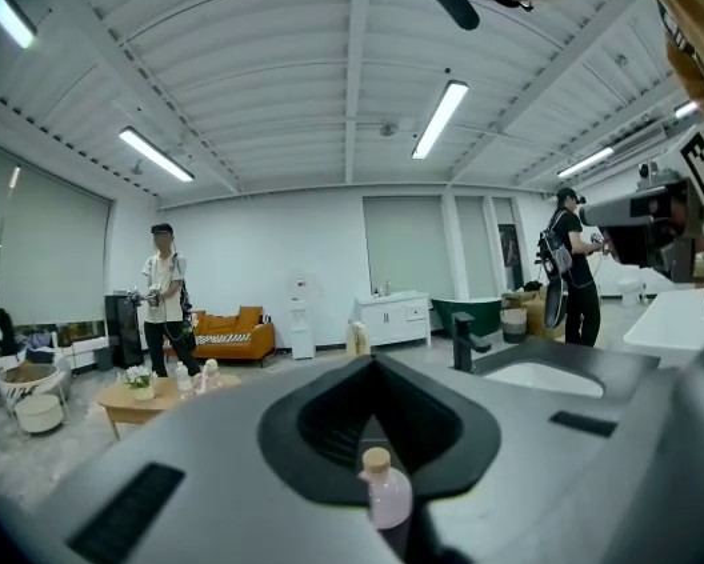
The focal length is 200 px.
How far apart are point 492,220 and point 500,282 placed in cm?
122.5

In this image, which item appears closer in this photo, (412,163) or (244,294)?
(412,163)

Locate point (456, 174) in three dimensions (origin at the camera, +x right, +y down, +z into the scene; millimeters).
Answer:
(1722, -1767, 2761)

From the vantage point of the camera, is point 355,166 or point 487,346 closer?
point 487,346

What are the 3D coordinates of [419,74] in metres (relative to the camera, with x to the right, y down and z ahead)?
(0.565, -1.825, 1.163)

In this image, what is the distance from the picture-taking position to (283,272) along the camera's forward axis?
310.3 centimetres

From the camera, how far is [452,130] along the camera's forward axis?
1921 mm

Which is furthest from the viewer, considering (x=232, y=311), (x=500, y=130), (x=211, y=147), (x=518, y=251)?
(x=518, y=251)

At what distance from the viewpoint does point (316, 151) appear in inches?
92.22

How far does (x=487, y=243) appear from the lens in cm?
340.5

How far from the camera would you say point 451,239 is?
3.24m

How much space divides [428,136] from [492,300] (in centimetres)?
240.4

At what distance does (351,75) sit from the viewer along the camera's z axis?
1.10 meters

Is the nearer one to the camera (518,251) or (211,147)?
(211,147)

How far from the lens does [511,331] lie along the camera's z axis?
214.4 centimetres

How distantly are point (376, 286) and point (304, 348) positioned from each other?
146.1 cm

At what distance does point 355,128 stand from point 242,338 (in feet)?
9.95

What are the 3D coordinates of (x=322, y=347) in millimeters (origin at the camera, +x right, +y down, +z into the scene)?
(-476, 1032, 3139)

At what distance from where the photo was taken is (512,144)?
200.4cm

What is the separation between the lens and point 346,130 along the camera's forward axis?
1791 millimetres

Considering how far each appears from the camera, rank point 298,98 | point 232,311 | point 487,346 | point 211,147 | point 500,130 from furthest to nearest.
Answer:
point 232,311
point 211,147
point 500,130
point 298,98
point 487,346

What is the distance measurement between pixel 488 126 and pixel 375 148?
60.77 inches

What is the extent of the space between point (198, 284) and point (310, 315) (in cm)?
205.8
